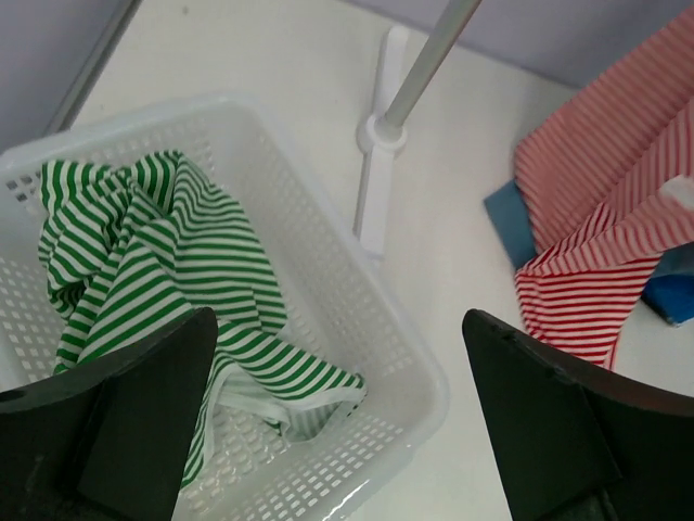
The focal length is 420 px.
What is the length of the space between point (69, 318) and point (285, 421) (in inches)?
7.43

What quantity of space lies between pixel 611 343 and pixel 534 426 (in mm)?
468

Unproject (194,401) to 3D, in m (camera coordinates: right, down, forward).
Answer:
(-0.046, 0.041, 0.125)

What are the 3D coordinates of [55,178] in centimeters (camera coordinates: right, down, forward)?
(-22.8, -6.7, 32.5)

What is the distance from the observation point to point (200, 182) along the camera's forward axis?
371mm

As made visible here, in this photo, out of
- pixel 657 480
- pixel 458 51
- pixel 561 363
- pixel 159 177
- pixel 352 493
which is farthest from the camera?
pixel 458 51

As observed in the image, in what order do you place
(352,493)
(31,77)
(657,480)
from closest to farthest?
(657,480) → (352,493) → (31,77)

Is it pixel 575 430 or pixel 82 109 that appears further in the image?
pixel 82 109

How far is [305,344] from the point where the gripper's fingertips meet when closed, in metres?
0.281

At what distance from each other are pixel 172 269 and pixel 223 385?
0.109 metres

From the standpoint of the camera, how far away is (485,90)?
62.6cm

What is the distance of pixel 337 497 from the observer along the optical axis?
0.290 m

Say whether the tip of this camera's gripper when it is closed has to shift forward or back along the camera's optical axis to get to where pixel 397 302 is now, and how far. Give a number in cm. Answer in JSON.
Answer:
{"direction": "forward", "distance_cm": 20.4}

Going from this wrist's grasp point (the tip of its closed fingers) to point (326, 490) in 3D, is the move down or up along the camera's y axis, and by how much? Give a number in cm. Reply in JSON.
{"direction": "down", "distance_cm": 14.2}

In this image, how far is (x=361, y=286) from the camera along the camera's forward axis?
36.0cm

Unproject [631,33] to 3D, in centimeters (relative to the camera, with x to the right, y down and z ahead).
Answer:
(39.9, -32.6, 59.0)

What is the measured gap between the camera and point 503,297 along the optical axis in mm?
506

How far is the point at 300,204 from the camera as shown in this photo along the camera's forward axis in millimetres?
382

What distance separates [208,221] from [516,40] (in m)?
0.547

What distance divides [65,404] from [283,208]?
34.4 centimetres

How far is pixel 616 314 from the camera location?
1.578 ft

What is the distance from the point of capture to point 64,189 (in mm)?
327

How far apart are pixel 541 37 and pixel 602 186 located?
0.282 metres

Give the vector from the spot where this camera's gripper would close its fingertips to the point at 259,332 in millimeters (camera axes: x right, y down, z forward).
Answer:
(-64, 32, 166)

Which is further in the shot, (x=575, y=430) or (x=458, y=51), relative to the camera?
(x=458, y=51)

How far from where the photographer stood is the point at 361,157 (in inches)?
20.58

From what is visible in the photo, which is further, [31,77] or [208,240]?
[31,77]
